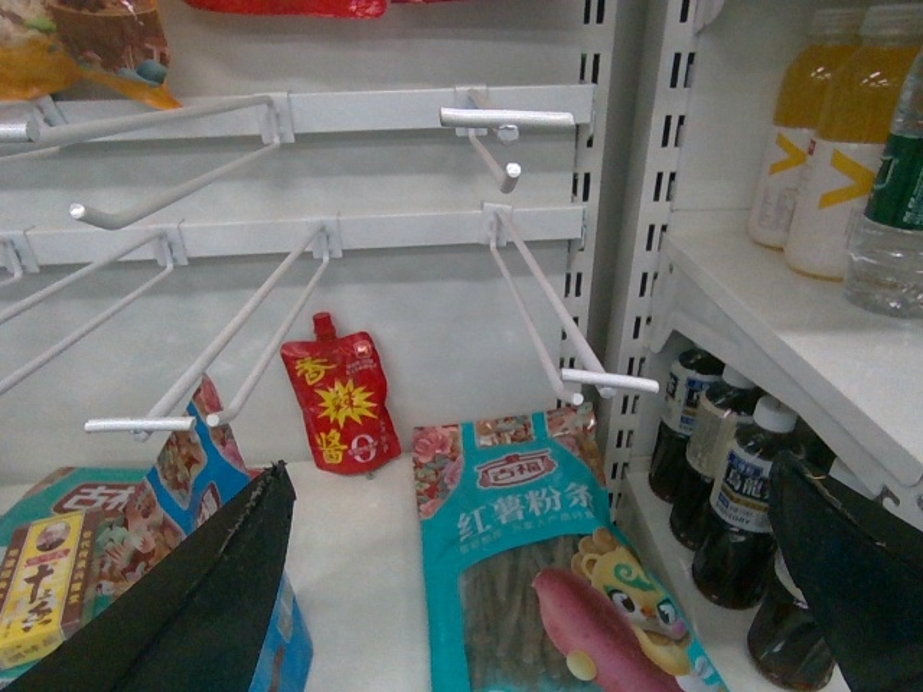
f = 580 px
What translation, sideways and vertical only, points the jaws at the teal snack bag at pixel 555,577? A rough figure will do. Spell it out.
Five centimetres to the right / thirty centimetres down
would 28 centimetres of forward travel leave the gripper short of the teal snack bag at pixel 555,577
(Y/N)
N
